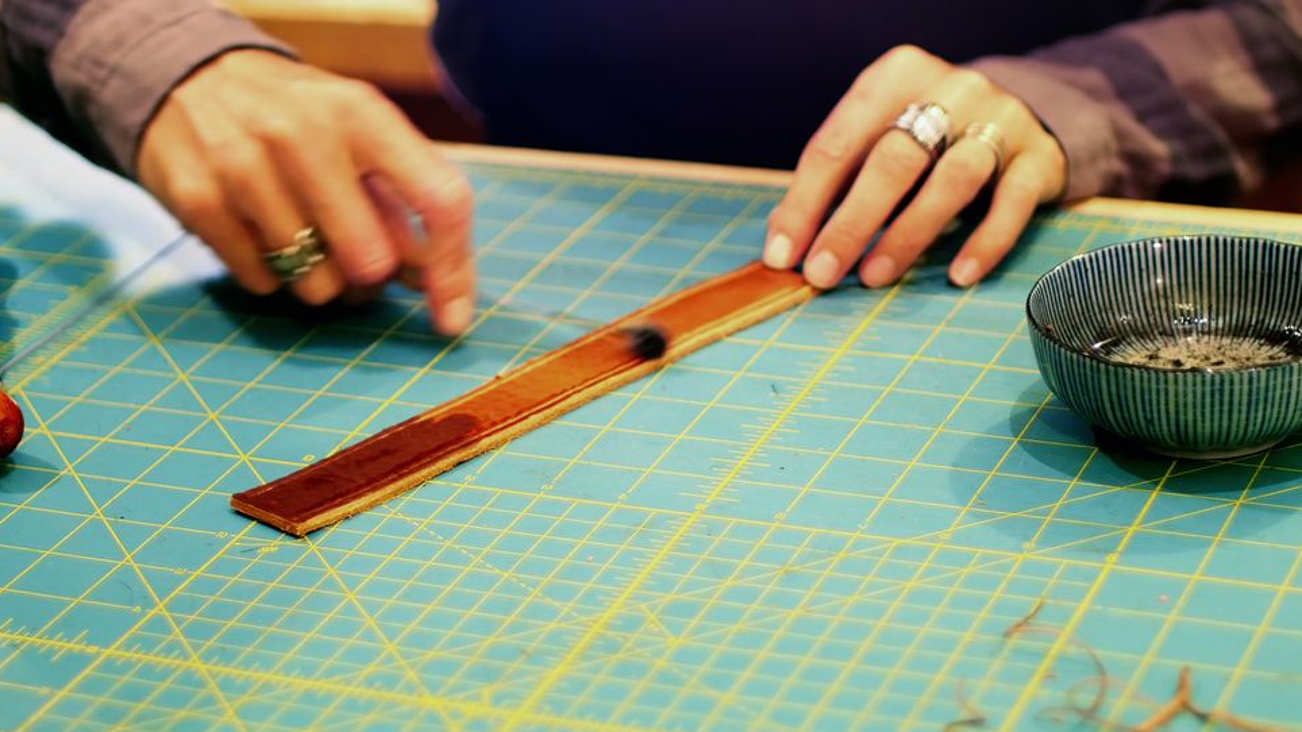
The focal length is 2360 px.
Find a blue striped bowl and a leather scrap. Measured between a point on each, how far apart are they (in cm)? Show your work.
Blue striped bowl: at (1202, 341), depth: about 82.7 cm
Leather scrap: at (517, 403), depth: about 84.9 cm
Difference in the image plane: about 24.2 cm
Depth difference = 84.9 - 82.7 = 2.2 cm
Distance = sqrt(difference in the image plane^2 + depth difference^2) = sqrt(24.2^2 + 2.2^2) = 24.3 cm
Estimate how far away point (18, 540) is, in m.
0.799
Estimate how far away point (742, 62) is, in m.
1.149
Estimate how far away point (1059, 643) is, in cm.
71.0
